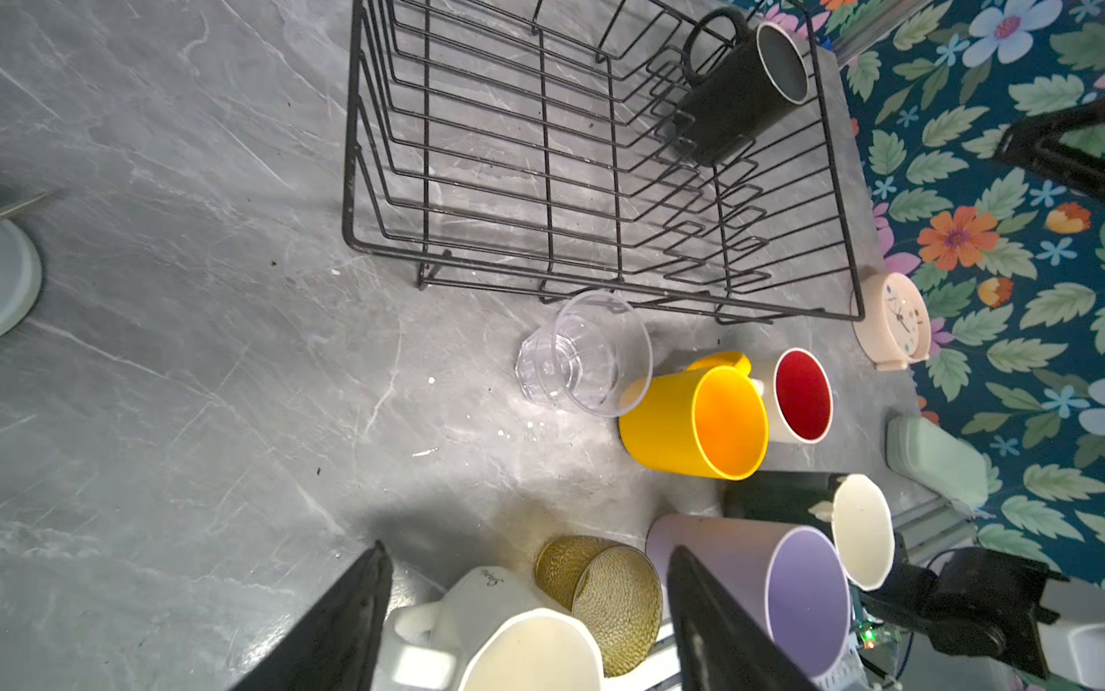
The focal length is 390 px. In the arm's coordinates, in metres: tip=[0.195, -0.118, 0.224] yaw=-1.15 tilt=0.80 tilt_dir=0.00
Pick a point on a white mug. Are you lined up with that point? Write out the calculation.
White mug: pixel (543, 660)
Spot straight below the gripper: (410, 495)
Error right in the picture ≈ 0.070 m
Error up in the picture ≈ -0.082 m
Picture right, in the arm's axes = (cos(yaw), sin(yaw)) = (cos(-1.15), sin(-1.15)) = (0.408, -0.913)
Picture up, in the arm's axes = (-sin(yaw), cos(yaw)) = (0.913, 0.408)
Move = error right × picture right + error up × picture up = 0.070 × (0.408, -0.913) + (-0.082) × (0.913, 0.408) = (-0.046, -0.097) m
New position = tip + move = (0.195, -0.118) + (-0.046, -0.097) = (0.149, -0.215) m
Length of the move = √((-0.046)² + (-0.097)²) = 0.107 m
Lined up (within 0.02 m)? 0.107 ≥ 0.02, so no
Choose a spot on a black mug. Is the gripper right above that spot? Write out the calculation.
Black mug: pixel (754, 87)
Spot straight below the gripper: (410, 495)
Error right in the picture ≈ 0.267 m
Error up in the picture ≈ 0.335 m
Picture right, in the arm's axes = (cos(yaw), sin(yaw)) = (cos(-1.15), sin(-1.15)) = (0.408, -0.913)
Picture up, in the arm's axes = (-sin(yaw), cos(yaw)) = (0.913, 0.408)
Move = error right × picture right + error up × picture up = 0.267 × (0.408, -0.913) + 0.335 × (0.913, 0.408) = (0.415, -0.107) m
New position = tip + move = (0.195, -0.118) + (0.415, -0.107) = (0.610, -0.225) m
Length of the move = √(0.415² + (-0.107)²) = 0.429 m
Lined up (within 0.02 m)? 0.429 ≥ 0.02, so no
